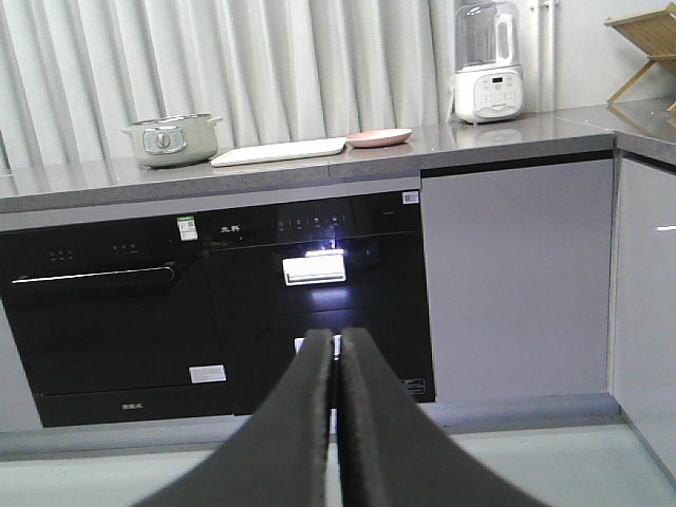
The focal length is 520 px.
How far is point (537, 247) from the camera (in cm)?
134.8
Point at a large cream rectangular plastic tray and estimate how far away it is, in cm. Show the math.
Pixel: (322, 147)
Edge pixels: (215, 158), (343, 145)
Apparent size = sqrt((343 - 215)^2 + (158 - 145)^2) = 129 px
True size: about 38.0 cm
Depth = focal length * true size / apparent size = 520 * 38.0 / 129 = 153.2 cm
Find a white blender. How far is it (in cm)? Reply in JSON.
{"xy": [489, 81], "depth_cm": 162.6}
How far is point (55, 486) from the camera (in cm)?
152.8
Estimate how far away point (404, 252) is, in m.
1.378
